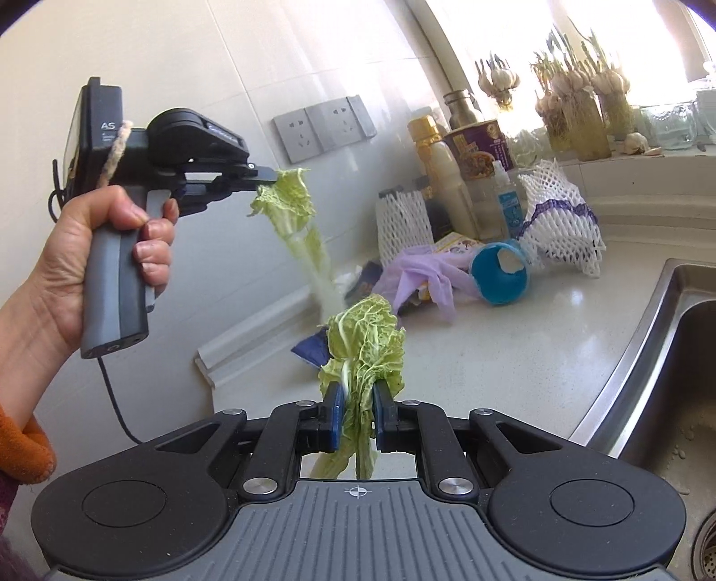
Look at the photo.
Find the distance between point (279, 32) and the camera. Report lengths in millimetres. Digits only.
434

Distance of point (203, 92) from the lens? Report lengths in millimetres. Digits only.
409

In this picture, how far from the camera is point (552, 96)? Report lengths in millimetres. Digits only.
370

Point (121, 288) vs point (195, 413): is the first one nearer the camera? Write 1 for yes and 0 for no.
1

Which object lies further away from the lens, point (264, 460) or point (385, 172)?
point (385, 172)

